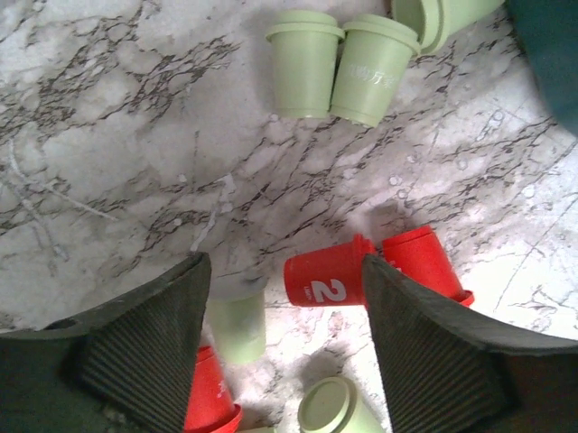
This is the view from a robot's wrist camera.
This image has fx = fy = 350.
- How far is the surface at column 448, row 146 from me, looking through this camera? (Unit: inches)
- Roughly 6.9 inches.
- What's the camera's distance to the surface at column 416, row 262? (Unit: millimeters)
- Roughly 156 millimeters.
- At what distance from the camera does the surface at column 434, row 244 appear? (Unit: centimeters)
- Roughly 15.9 centimeters.
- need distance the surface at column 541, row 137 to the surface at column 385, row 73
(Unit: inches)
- Roughly 3.5 inches.
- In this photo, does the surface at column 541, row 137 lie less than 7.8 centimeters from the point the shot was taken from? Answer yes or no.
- No.
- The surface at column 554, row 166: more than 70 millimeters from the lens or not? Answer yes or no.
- Yes.
